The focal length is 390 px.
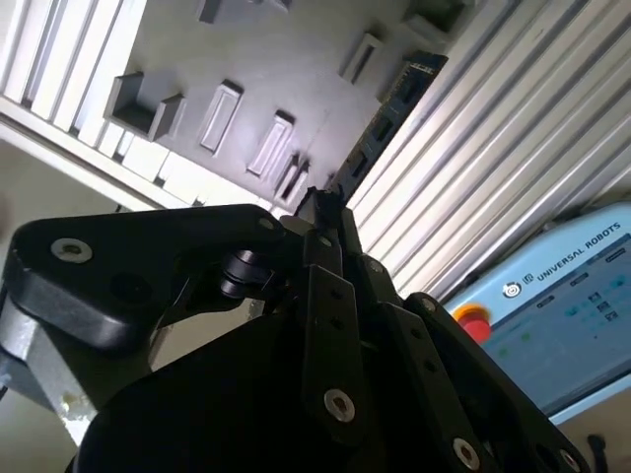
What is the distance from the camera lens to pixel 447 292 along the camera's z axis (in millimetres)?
403

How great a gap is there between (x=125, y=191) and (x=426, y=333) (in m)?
0.333

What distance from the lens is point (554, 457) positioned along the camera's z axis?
7.5 centimetres

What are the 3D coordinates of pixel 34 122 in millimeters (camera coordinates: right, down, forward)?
(-237, -96, 326)

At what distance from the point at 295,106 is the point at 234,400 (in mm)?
280

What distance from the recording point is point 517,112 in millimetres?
321

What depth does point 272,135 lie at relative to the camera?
12.55 inches

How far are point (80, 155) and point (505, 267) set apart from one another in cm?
39.4

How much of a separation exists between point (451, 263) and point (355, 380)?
0.343 metres

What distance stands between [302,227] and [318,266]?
3.4 centimetres

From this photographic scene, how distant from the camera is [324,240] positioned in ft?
0.404

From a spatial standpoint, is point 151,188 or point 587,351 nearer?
point 151,188

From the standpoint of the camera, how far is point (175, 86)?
1.004 feet

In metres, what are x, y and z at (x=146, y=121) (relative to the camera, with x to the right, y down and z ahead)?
(-0.131, -0.089, 0.302)

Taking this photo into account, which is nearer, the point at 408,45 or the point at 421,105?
the point at 408,45

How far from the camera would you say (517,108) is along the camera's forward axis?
32.0 cm

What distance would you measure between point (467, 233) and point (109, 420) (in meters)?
0.365

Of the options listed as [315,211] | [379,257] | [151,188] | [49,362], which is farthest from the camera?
[379,257]

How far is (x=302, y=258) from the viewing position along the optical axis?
0.357 ft

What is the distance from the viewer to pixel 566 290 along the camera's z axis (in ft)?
1.210

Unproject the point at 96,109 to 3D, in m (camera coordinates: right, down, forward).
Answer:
(-0.182, -0.105, 0.322)

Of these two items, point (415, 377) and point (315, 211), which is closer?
point (415, 377)

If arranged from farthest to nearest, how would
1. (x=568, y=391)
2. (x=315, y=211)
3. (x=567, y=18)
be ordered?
(x=568, y=391)
(x=567, y=18)
(x=315, y=211)
